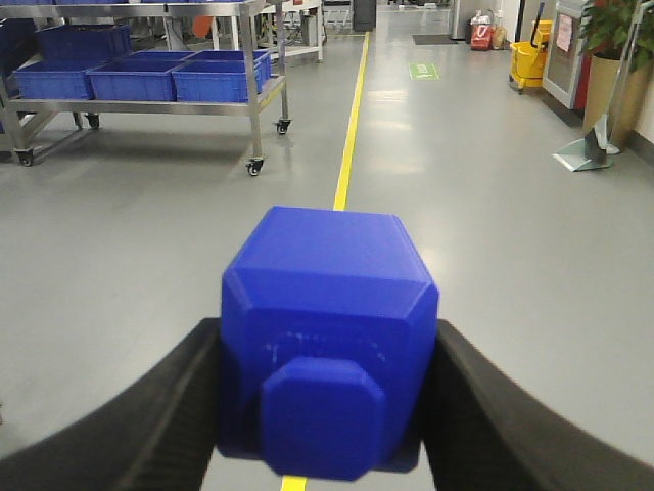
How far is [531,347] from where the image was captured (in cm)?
157.9

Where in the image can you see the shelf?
(133, 105)

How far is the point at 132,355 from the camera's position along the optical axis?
5.165 ft

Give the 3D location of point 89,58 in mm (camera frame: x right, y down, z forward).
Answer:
(-1425, -1013, 3039)

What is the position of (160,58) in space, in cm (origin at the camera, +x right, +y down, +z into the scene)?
(-100.8, -102.2, 306.4)

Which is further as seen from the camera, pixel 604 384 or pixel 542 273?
pixel 542 273

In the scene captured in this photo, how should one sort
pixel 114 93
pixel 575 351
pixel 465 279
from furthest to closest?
pixel 114 93 → pixel 465 279 → pixel 575 351

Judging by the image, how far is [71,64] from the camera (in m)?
3.009

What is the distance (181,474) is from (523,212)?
97.11 inches

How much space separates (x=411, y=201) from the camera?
8.185 ft

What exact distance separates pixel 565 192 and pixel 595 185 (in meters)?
0.193

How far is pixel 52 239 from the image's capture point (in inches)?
87.79

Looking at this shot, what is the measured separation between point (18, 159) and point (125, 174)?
71.1cm

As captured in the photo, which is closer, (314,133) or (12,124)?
(12,124)

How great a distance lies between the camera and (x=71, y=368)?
1531 mm

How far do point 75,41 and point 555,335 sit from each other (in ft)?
9.747

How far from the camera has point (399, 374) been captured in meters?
0.098

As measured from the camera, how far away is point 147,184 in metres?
2.731
